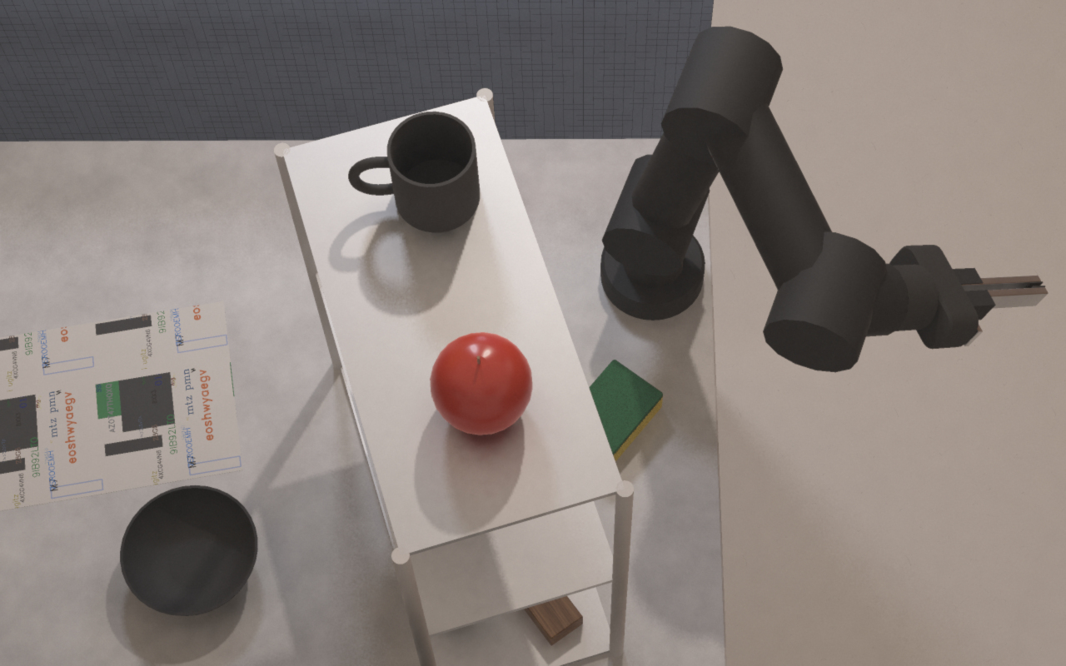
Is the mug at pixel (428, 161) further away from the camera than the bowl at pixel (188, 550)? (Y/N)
N
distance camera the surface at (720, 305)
That's 10.3 ft.
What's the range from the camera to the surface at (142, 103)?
The surface at (142, 103) sits about 8.0 ft away.
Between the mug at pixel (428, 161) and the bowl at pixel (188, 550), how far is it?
I get 1.8 ft.
